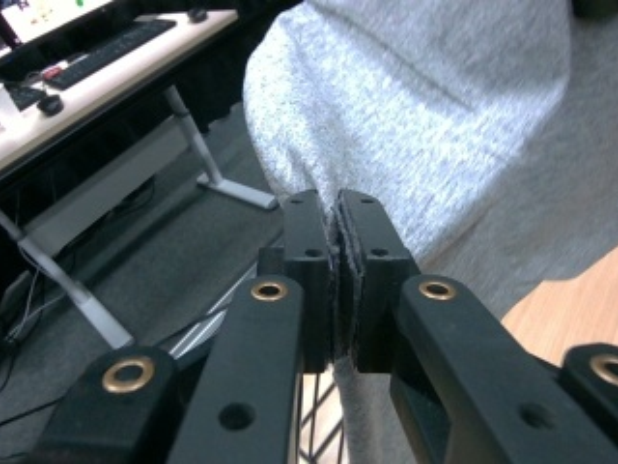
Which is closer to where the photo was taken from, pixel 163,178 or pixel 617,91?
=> pixel 617,91
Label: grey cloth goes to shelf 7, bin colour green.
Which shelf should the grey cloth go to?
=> The grey cloth should go to shelf 7.
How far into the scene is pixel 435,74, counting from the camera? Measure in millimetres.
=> 160 millimetres
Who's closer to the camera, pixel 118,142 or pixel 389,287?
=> pixel 389,287
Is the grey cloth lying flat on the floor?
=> No, the grey cloth is held up by the gripper.
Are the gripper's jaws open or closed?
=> The gripper's jaws are closed on the cloth.
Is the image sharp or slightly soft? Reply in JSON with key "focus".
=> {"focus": "slightly soft"}
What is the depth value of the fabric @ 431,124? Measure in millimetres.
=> 158 millimetres
